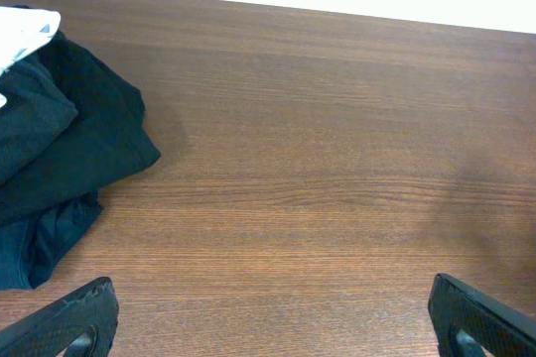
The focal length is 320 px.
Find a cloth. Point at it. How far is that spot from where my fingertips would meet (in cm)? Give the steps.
Where the fingertips would meet: pixel (273, 293), depth: about 9.5 cm
Cloth: pixel (9, 259), depth: about 25.8 cm
Ahead = object depth - fingertip depth = 25.8 - 9.5 = 16.3 cm
Right of the fingertips: about -21.5 cm
Down from the fingertips: about 3.1 cm
Total distance = sqrt(ahead^2 + right^2 + down^2) = sqrt(16.3^2 + (-21.5)^2 + 3.1^2) = 27.2 cm
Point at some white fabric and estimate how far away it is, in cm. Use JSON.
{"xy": [2, 33], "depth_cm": 28.8}
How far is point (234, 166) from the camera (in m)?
0.392
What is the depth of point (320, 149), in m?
0.426
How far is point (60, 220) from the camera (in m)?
0.294
